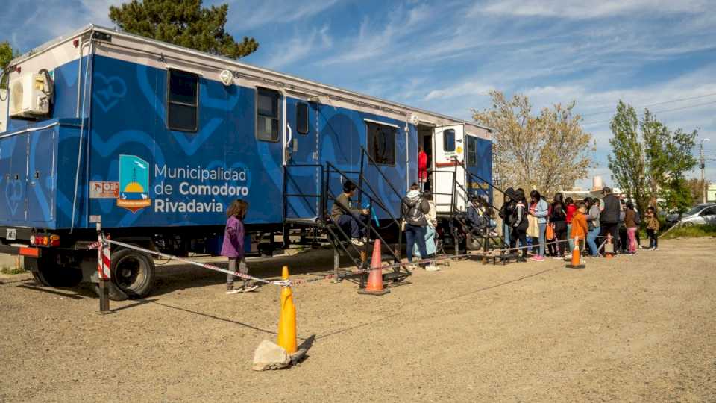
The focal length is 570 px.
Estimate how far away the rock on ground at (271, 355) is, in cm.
487.1
